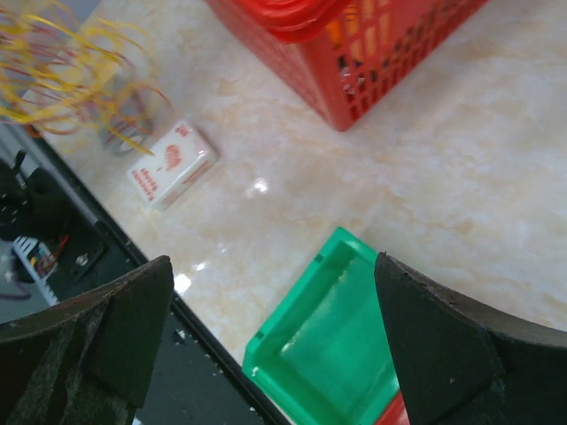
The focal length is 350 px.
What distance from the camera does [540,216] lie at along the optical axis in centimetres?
34.1

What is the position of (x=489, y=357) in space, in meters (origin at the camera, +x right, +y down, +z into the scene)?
(0.042, 0.029, 0.070)

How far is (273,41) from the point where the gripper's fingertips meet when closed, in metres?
0.205

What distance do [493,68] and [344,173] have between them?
0.665 ft

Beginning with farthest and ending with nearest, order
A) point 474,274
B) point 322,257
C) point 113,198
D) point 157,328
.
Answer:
point 113,198 → point 474,274 → point 322,257 → point 157,328

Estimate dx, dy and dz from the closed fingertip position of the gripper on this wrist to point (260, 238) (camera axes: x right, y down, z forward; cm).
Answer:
(-2.4, 0.8, 27.1)

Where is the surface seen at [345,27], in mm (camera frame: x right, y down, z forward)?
(42, -128, 235)

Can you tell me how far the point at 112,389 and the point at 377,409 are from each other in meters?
0.244

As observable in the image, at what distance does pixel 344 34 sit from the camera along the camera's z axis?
0.241 metres

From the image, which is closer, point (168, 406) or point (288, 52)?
point (288, 52)

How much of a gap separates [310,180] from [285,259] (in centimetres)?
9.9

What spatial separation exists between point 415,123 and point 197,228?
29.4cm

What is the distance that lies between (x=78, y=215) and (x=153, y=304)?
454 millimetres

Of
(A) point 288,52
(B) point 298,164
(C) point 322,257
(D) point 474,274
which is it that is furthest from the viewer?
(B) point 298,164

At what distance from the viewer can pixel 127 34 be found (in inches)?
22.02

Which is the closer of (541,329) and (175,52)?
(541,329)

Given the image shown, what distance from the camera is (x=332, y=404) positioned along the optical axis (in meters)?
0.356

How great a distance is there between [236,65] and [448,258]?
1.219 ft

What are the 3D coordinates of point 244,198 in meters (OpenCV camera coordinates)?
(-0.049, -0.021, 0.437)

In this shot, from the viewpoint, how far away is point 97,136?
0.529 m

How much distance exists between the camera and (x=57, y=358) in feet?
0.229

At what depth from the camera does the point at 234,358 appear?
1.303 ft

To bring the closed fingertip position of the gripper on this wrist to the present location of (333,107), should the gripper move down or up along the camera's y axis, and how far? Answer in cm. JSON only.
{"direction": "up", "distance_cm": 12.6}

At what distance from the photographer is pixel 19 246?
20.59 inches

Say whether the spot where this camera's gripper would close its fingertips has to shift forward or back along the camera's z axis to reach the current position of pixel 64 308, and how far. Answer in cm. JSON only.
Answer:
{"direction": "back", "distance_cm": 6.1}

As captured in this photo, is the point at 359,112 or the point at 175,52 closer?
the point at 359,112

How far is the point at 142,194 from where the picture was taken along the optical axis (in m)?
0.448
